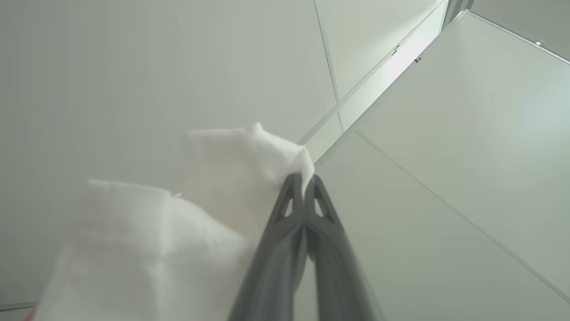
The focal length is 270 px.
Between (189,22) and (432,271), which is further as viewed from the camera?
(432,271)

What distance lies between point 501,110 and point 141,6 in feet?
3.31

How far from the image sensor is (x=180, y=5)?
538 millimetres

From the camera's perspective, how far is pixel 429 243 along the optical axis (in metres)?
0.72

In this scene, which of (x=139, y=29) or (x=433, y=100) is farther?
(x=433, y=100)

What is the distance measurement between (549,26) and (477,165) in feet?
2.52

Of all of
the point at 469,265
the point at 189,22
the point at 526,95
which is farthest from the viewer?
the point at 526,95

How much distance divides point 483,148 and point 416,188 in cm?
24.3

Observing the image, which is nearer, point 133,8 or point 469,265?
point 133,8

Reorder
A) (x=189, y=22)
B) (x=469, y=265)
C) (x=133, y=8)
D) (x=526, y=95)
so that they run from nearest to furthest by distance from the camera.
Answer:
1. (x=133, y=8)
2. (x=189, y=22)
3. (x=469, y=265)
4. (x=526, y=95)

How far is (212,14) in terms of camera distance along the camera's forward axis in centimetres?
58.4

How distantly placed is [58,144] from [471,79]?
116.3 cm

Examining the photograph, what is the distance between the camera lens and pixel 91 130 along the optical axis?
58.1 centimetres

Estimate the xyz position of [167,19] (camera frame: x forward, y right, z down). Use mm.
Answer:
(541, -227, -273)

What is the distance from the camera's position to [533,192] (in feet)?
2.23

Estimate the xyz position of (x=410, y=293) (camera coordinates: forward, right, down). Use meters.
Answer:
(0.683, 0.332, 0.353)

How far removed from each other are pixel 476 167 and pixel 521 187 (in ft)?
0.41

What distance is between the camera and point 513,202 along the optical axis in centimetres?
68.9

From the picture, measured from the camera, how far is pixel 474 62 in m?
0.89

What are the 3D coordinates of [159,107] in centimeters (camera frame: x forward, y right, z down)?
(62.4, -27.7, -11.8)

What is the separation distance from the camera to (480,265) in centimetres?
65.4

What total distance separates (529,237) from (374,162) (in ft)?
1.51

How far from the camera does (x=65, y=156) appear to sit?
580 millimetres
